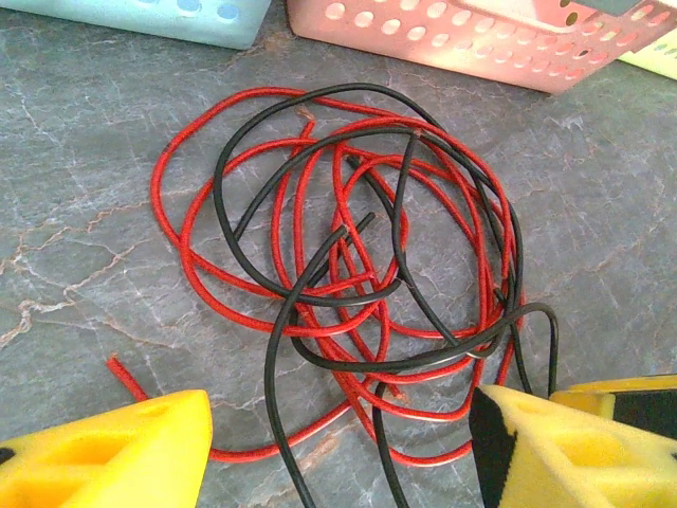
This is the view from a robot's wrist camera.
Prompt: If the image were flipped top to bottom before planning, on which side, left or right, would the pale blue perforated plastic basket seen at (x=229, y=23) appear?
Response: left

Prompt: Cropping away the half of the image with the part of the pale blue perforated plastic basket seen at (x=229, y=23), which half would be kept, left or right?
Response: right

